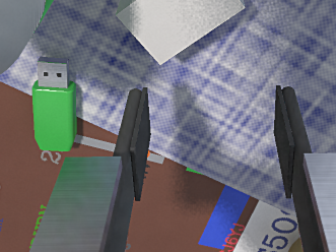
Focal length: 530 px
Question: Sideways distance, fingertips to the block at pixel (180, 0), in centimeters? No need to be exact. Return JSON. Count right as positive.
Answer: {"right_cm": -1}

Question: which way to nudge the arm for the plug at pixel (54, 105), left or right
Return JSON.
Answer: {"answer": "left"}

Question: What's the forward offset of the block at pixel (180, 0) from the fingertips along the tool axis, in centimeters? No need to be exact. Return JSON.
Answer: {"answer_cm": 2}

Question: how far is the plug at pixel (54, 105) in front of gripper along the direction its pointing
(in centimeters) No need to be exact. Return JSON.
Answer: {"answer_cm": 3}

